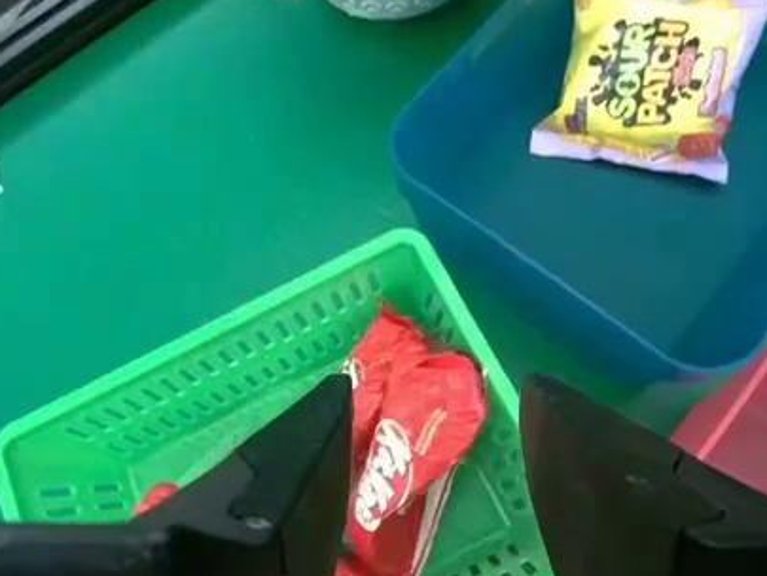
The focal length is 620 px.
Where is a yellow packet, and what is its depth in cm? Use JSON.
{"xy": [665, 40], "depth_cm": 22.9}
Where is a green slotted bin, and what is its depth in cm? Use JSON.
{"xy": [135, 432], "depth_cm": 22.1}
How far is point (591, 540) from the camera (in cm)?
7.5
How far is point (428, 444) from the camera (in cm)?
17.4
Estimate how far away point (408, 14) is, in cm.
27.6
